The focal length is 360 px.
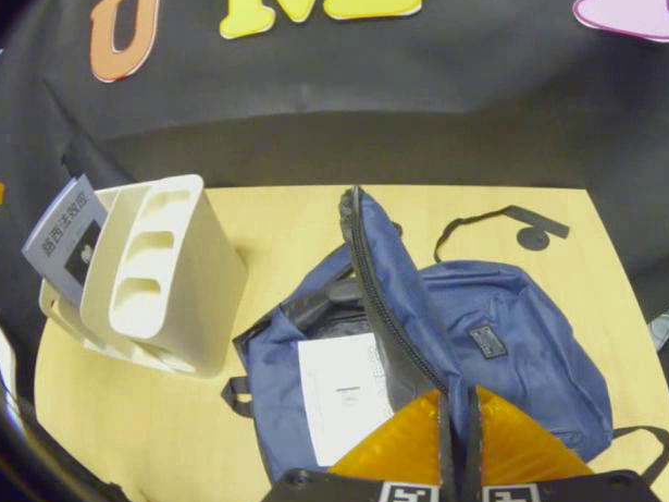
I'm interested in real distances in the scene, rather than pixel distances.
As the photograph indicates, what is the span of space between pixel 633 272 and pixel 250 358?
2.532 ft

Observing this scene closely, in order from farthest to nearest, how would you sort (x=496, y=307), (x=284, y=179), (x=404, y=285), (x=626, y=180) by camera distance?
1. (x=284, y=179)
2. (x=626, y=180)
3. (x=496, y=307)
4. (x=404, y=285)

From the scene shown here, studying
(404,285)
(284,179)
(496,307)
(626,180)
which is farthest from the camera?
(284,179)

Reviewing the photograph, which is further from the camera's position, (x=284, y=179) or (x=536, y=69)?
(x=284, y=179)

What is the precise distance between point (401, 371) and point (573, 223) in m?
0.523

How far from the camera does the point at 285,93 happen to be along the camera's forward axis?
56.5 cm

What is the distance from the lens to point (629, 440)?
24.7cm

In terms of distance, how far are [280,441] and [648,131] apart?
0.719 meters

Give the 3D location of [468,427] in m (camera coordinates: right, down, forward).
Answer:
(0.041, 0.068, 0.101)

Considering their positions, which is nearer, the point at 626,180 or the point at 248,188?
the point at 626,180

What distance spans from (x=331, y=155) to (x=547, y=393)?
21.73 inches

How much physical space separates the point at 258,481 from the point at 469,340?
1.062 ft

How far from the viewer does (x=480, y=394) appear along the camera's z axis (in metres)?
0.122

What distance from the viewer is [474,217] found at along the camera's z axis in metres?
0.559

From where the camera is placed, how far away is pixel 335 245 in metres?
0.587

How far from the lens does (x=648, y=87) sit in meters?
0.319

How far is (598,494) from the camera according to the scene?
0.147 ft

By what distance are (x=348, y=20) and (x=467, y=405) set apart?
56.2 cm

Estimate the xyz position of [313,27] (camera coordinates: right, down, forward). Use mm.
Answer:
(-68, -390, 468)

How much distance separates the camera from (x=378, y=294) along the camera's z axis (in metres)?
0.152

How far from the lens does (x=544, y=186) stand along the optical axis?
0.572 metres

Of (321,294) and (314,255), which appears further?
(314,255)

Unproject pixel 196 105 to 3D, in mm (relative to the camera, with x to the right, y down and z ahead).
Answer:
(-308, -325, 643)
